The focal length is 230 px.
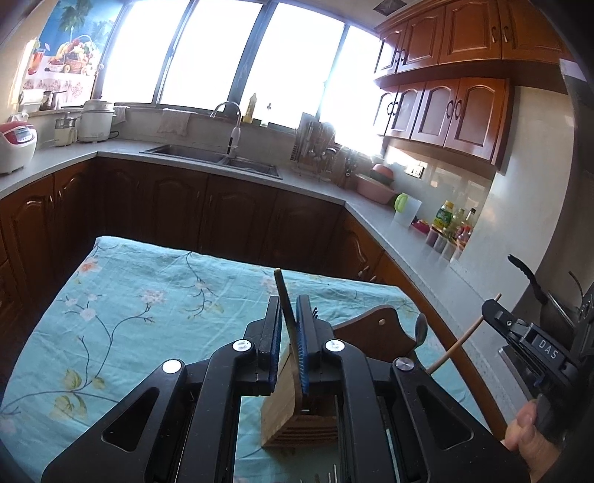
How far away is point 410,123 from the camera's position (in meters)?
1.055

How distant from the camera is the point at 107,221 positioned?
3.412ft

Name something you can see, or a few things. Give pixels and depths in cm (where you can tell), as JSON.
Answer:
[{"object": "blue floral cloth", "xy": [129, 315], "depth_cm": 27.5}, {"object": "grey counter", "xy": [426, 240], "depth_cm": 94.7}, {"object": "dish rack", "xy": [315, 148], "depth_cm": 136.5}, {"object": "spoon", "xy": [420, 329], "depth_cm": 19.9}, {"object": "sink", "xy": [219, 158]}, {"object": "chopstick", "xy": [282, 294]}]

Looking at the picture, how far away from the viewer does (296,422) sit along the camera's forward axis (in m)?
0.134

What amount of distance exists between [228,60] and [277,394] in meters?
1.963

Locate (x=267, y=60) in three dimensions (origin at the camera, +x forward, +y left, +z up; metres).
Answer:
(1.344, 0.142, 1.405)

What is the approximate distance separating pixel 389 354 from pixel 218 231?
110.4cm

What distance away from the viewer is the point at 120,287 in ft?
1.017

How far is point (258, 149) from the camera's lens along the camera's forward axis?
1.487 meters

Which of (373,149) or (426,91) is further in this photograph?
(373,149)

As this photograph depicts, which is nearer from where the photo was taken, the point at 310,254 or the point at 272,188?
the point at 272,188

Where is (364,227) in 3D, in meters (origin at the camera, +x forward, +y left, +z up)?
(0.935, -0.334, 0.071)

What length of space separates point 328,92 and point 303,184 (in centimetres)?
96.9

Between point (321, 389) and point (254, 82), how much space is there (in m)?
1.870

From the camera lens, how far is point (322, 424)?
140 millimetres

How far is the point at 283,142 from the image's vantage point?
4.897ft

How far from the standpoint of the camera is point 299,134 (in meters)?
1.338

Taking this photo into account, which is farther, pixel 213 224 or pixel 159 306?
pixel 213 224
